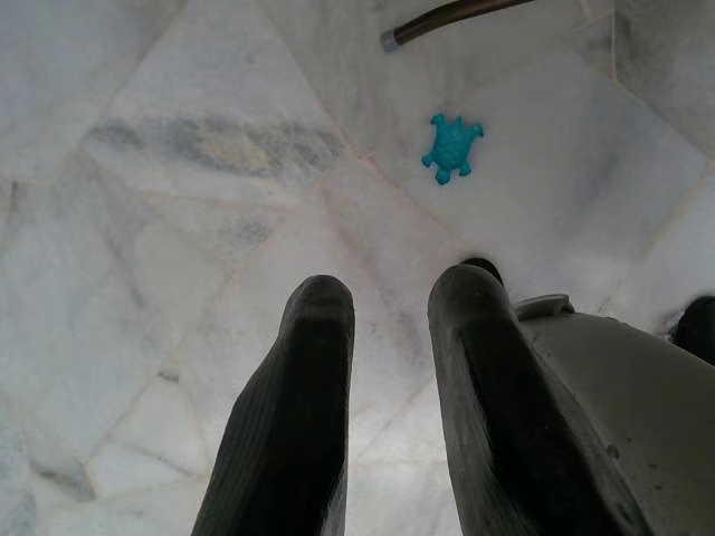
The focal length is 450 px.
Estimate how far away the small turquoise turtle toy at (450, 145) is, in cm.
59.6
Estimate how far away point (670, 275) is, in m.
0.595
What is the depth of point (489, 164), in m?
0.610
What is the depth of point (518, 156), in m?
0.607
